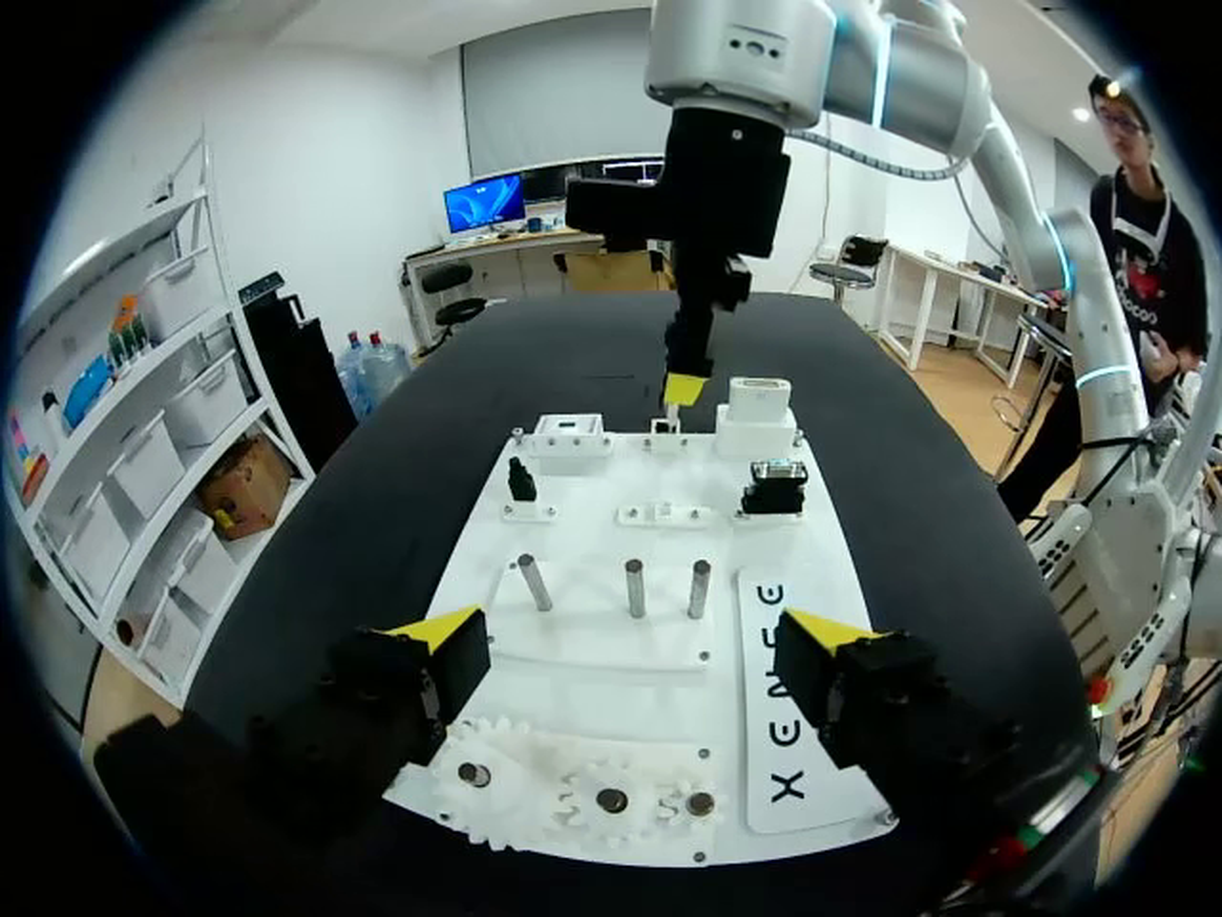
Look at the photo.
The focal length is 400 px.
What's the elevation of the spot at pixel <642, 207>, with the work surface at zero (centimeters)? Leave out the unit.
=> 18.8
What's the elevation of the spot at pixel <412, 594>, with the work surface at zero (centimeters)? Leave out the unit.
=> 0.0
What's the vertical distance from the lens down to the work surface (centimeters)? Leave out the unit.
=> 19.5
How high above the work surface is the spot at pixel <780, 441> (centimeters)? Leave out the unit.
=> 2.2
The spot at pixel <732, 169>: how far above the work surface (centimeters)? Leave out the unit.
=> 20.9
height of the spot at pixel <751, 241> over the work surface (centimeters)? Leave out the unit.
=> 17.1
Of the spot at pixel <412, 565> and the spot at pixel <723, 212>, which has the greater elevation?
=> spot at pixel <723, 212>
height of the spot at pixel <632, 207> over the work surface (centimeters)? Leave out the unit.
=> 18.8
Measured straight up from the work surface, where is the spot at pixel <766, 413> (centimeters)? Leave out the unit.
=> 4.4
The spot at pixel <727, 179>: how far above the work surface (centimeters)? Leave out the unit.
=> 20.4
